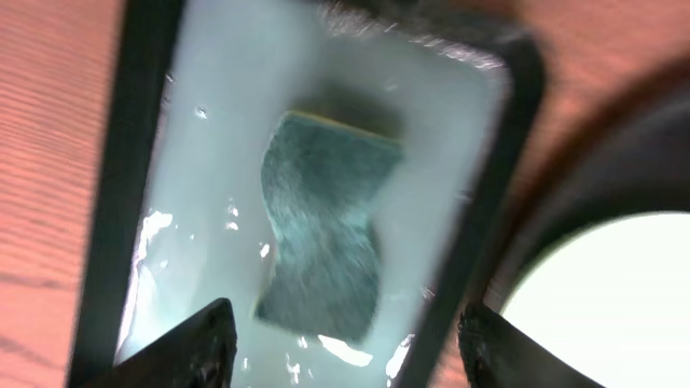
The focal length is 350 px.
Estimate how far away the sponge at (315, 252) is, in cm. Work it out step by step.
Physical size ≈ 11.1 cm
Opposite edges: (302, 332), (338, 124)
Size in the image = √((338 − 302)² + (332 − 124)²) = 211 px
Distance = focal length × physical size / size in the image = 350 × 11.1 / 211 = 18.4 cm
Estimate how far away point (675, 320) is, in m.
0.21
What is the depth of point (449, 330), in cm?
21.9
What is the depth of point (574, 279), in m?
0.21
